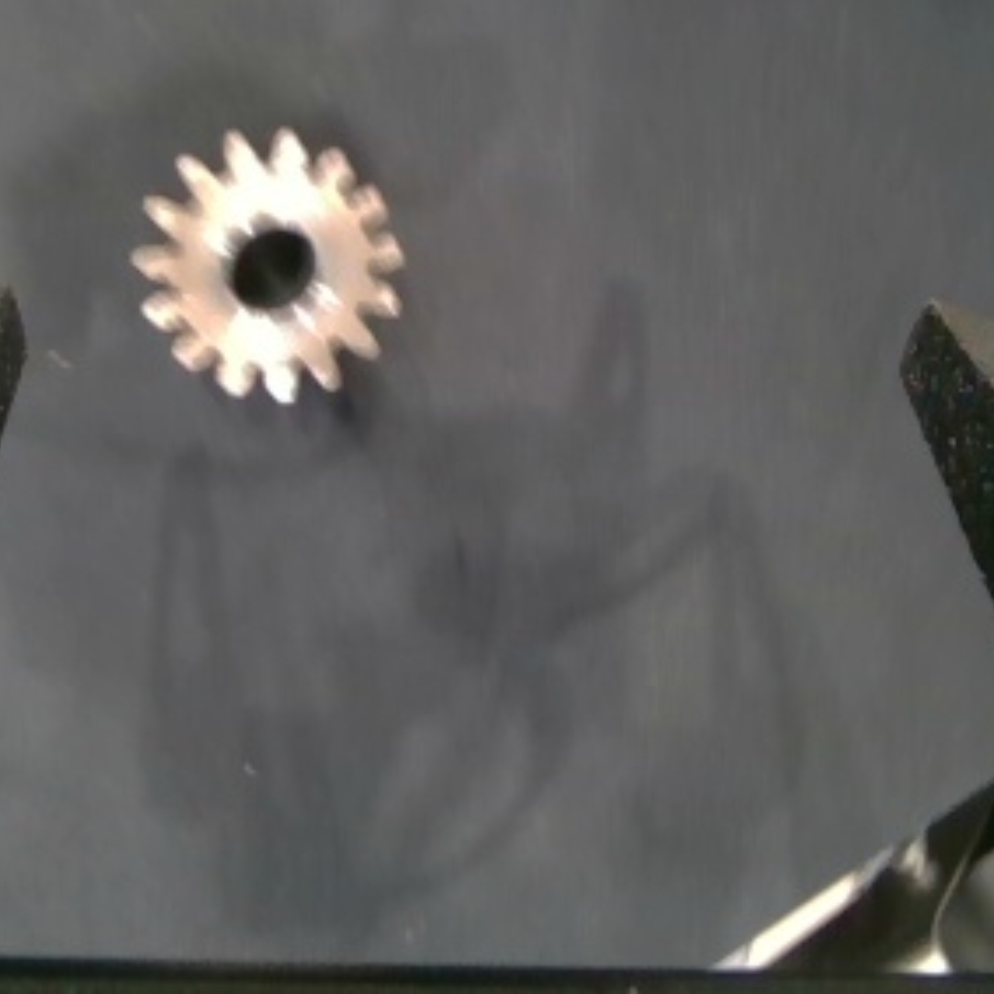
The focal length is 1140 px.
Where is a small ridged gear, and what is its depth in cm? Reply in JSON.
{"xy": [295, 194], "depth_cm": 18.6}
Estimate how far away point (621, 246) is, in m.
0.223
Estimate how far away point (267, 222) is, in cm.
18.8
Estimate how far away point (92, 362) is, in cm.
20.9
